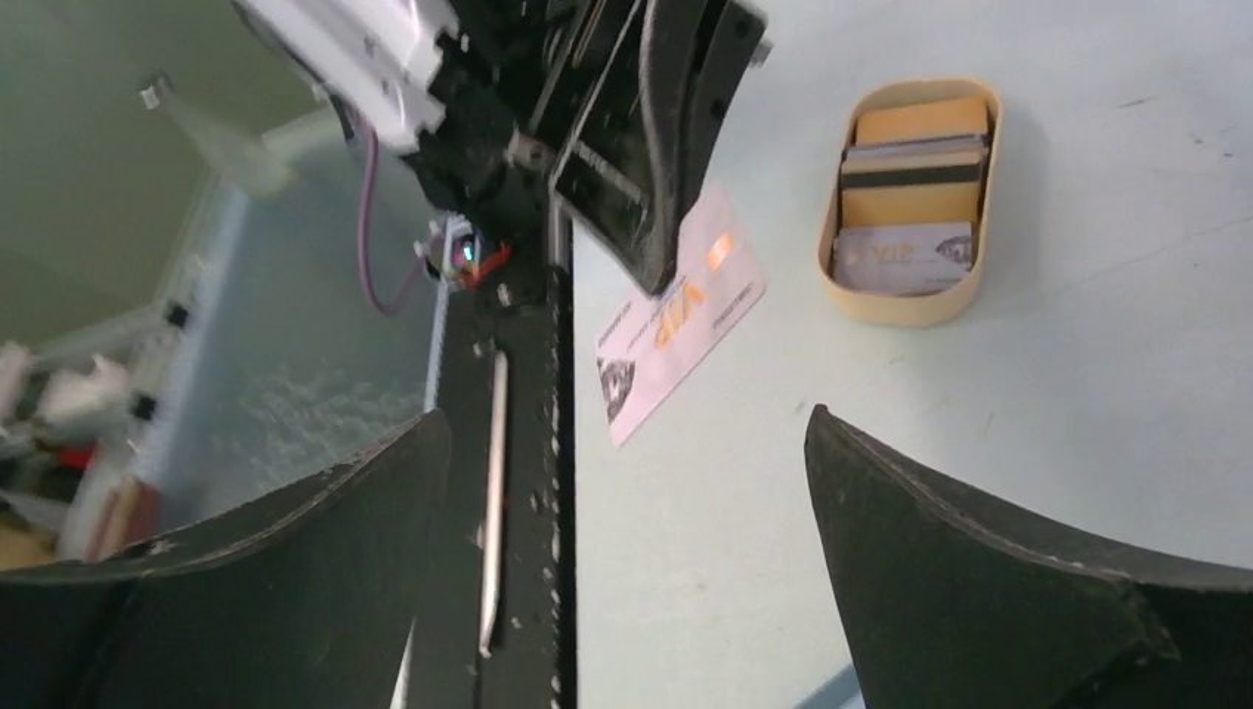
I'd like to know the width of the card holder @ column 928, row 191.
101 mm.
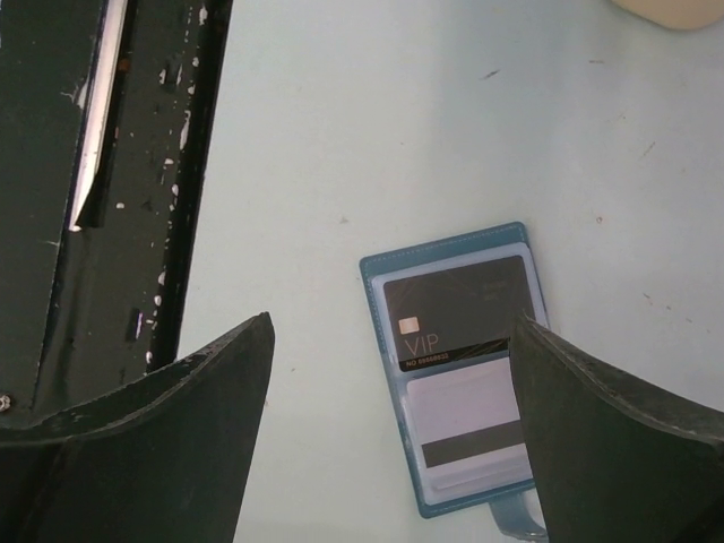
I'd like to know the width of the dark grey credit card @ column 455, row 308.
52 mm.
